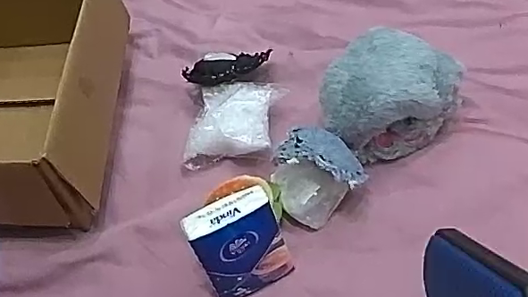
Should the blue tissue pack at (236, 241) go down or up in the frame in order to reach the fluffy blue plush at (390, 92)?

up

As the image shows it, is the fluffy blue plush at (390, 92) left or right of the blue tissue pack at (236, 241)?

right

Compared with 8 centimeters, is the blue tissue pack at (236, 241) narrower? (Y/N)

Y

